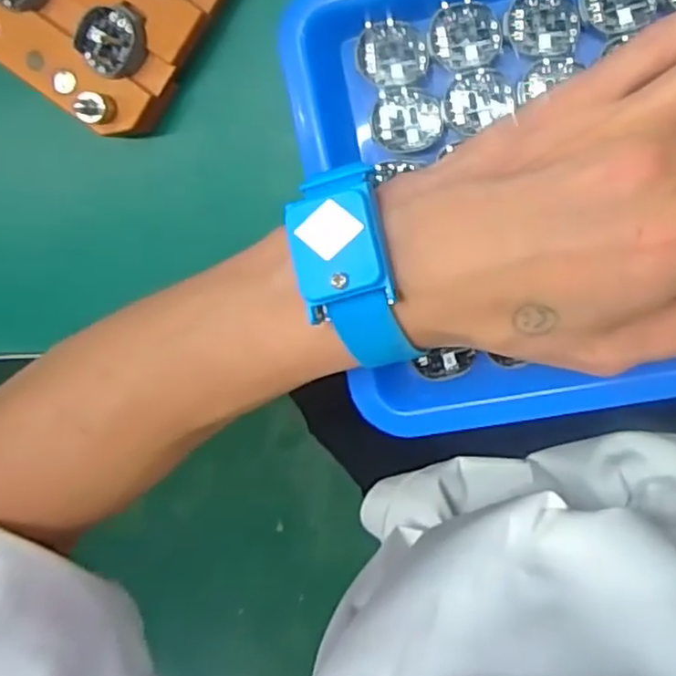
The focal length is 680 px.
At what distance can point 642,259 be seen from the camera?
171mm

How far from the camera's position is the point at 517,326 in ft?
0.661

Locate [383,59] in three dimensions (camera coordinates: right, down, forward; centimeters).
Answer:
(1.8, -10.9, 25.0)

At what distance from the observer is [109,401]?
26.3cm

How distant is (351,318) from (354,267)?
0.019m

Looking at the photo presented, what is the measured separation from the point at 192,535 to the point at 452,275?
1.190 metres

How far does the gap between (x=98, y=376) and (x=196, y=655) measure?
117.8 cm

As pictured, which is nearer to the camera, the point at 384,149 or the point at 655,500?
the point at 384,149

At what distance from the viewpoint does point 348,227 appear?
19.6 centimetres

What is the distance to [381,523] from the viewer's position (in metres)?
0.480

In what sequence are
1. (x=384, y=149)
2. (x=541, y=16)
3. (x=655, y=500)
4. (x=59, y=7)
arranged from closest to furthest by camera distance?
(x=541, y=16), (x=384, y=149), (x=59, y=7), (x=655, y=500)

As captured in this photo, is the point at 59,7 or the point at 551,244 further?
the point at 59,7

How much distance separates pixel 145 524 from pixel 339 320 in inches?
45.30

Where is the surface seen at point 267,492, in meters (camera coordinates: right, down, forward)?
(-0.099, 0.247, 1.301)

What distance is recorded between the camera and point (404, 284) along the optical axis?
204 millimetres

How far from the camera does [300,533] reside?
129.5 centimetres

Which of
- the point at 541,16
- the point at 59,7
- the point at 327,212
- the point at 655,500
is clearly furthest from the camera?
the point at 655,500

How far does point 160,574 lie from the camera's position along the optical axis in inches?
51.44

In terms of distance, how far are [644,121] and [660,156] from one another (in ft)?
0.039

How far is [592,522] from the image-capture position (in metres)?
0.346

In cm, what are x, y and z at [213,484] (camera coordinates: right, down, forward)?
(-18.8, 23.0, 129.9)

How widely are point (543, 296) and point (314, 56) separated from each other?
0.425 feet

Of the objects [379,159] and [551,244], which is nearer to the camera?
[551,244]
